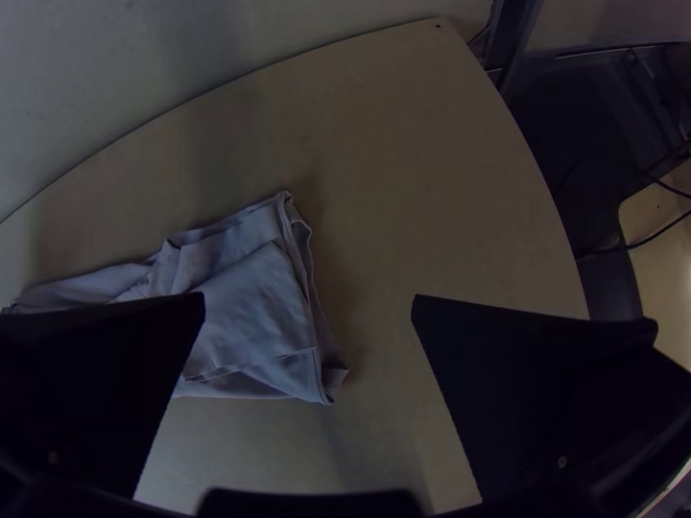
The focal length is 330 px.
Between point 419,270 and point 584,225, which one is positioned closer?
point 419,270

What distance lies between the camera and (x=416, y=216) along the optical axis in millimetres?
346

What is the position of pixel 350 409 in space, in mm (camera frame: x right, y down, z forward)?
(9, 162, 329)

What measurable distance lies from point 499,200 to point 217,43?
1.315ft

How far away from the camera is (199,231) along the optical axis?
36.3 centimetres

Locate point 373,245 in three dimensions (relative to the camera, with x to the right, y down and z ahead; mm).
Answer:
(30, -14, 349)

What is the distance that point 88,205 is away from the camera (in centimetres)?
40.6

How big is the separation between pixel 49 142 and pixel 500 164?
2.242 feet

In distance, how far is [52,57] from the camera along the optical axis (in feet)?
0.749

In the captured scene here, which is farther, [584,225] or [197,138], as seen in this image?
[584,225]

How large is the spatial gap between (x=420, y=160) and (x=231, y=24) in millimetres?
291

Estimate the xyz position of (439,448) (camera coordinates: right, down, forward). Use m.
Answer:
(0.107, 0.211, 0.312)

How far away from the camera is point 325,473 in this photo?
32.1cm

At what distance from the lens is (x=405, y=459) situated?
1.031 ft

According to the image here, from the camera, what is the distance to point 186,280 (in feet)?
1.129

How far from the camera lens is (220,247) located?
35.6 cm

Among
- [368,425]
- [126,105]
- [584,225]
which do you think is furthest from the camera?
[584,225]

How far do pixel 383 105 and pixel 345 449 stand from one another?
40.0cm

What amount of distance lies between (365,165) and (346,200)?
46 millimetres

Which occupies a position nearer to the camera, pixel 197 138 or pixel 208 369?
pixel 208 369

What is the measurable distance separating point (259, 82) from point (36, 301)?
1.754 ft

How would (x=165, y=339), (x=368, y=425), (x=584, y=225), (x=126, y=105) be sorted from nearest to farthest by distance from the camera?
(x=165, y=339)
(x=368, y=425)
(x=126, y=105)
(x=584, y=225)

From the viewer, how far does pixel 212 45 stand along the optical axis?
339 millimetres
